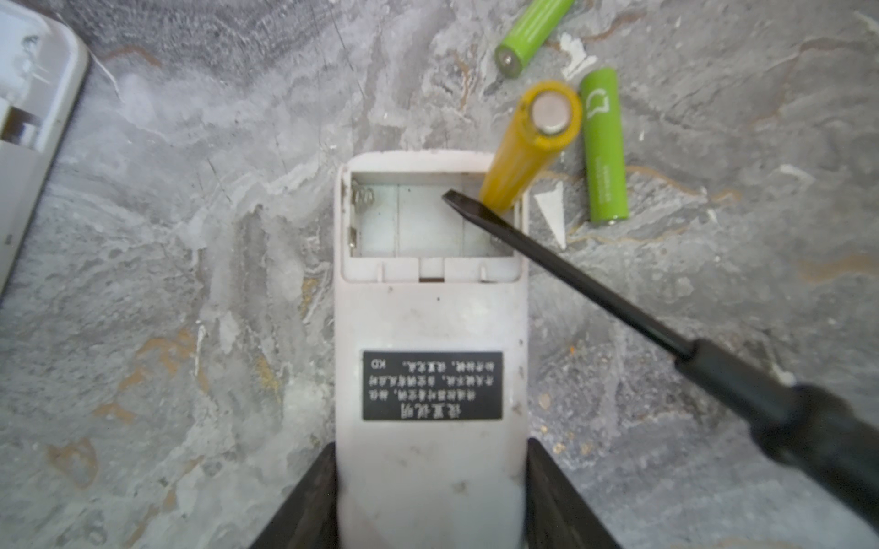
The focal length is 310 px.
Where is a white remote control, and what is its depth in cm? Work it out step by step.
Position in the image: (431, 309)
Opposite edges: (334, 349), (528, 349)
Span in the image = 528 - 334 = 194 px
Actual span: about 5.2 cm
Depth = focal length * actual span / span in the image = 310 * 5.2 / 194 = 8.3 cm
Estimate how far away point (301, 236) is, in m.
0.099
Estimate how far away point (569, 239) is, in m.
0.101
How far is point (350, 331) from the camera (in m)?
0.081
